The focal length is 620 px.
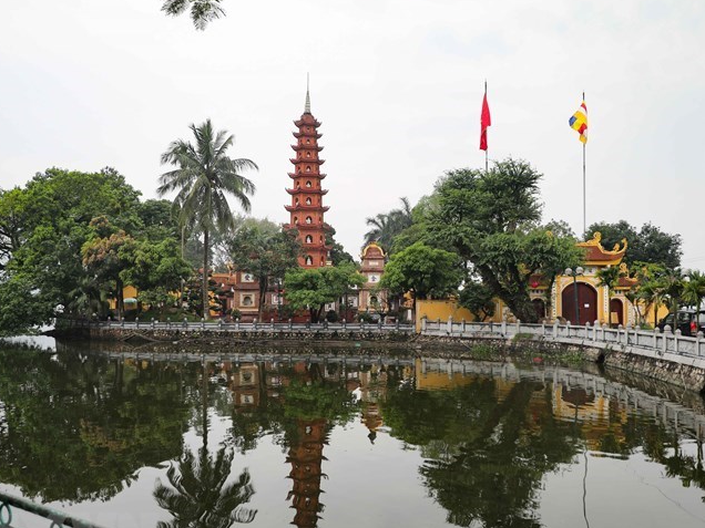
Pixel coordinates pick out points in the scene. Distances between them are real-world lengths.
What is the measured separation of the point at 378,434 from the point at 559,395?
7328 millimetres

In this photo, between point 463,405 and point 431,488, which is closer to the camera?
point 431,488

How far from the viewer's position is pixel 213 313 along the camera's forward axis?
45763mm

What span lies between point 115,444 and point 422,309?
88.9ft

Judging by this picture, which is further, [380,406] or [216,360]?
[216,360]

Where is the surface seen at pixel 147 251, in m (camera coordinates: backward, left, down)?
(-37.94, 12.36, -0.72)

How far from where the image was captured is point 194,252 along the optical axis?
69.6 m

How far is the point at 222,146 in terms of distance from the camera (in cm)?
3725

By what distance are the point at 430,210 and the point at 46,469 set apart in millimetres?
29414

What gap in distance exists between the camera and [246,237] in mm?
43026

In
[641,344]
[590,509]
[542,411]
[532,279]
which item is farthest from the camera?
[532,279]

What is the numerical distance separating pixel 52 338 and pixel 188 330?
14302 mm

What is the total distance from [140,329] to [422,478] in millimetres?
32411

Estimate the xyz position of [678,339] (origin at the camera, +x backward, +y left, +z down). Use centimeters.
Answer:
(-1904, -1032, 238)

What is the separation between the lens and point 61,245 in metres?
39.0

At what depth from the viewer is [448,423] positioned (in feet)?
46.0

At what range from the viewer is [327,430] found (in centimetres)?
1362

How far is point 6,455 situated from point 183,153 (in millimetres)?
27684

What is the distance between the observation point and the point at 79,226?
3965 centimetres

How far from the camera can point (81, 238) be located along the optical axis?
3937 cm

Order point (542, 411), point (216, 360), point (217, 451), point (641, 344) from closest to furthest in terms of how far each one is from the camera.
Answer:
point (217, 451), point (542, 411), point (641, 344), point (216, 360)

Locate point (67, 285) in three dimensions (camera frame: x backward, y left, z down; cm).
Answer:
(-4072, 1846, 139)

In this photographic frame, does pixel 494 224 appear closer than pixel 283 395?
No
